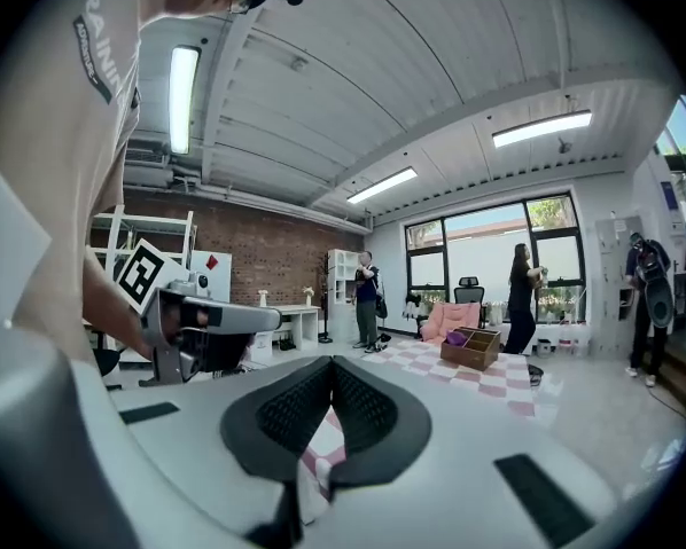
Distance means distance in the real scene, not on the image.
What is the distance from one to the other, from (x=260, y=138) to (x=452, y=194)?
11.304 ft

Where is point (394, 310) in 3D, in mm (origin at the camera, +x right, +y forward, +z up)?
(1227, 4034, -853)

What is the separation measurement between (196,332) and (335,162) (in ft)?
9.091

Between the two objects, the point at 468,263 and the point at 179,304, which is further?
the point at 468,263

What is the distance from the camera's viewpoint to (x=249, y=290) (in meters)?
2.774

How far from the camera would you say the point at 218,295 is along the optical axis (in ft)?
6.392

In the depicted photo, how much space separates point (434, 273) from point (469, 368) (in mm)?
3492

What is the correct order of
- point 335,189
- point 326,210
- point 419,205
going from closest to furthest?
point 335,189, point 419,205, point 326,210

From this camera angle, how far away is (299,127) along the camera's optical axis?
5.338 ft

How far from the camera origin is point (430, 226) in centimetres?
369.3

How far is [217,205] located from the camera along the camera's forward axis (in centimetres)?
243.6

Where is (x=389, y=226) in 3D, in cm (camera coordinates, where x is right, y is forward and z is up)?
(118.3, 423.2, 122.0)

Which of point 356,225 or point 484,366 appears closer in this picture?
point 484,366

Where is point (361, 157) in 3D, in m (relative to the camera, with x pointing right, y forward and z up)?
(0.287, 2.202, 1.683)

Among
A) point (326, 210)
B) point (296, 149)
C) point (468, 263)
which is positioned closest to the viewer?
point (296, 149)

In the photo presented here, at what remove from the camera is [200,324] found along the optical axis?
0.461 feet

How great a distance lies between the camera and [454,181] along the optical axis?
2599 millimetres

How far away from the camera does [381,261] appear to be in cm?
437.3

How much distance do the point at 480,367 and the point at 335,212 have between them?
4.153 meters

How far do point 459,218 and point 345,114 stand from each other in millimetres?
3068

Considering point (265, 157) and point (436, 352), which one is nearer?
point (436, 352)

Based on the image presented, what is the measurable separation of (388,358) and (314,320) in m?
2.464

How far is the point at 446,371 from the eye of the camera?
529 millimetres
